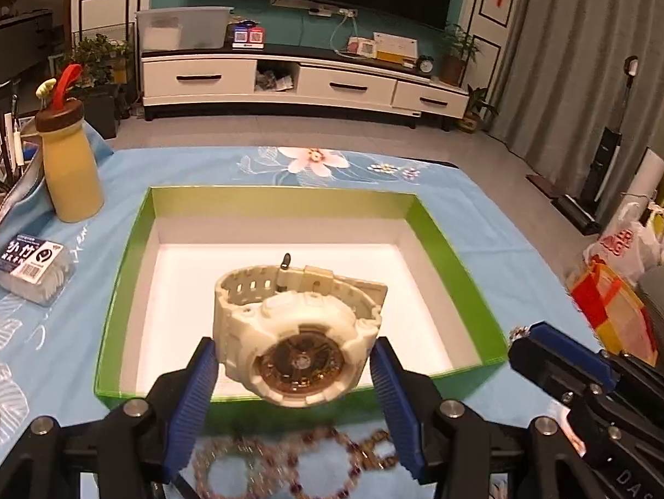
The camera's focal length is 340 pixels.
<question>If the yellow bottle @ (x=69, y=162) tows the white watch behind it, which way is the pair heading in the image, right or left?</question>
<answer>left</answer>
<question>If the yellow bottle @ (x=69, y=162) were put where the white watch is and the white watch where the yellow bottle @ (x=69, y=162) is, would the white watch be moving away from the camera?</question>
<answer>yes</answer>
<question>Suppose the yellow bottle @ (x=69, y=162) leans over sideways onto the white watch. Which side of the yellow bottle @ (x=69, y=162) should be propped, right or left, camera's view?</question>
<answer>right</answer>
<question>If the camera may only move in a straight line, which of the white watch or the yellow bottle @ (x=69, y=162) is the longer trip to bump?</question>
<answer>the yellow bottle</answer>
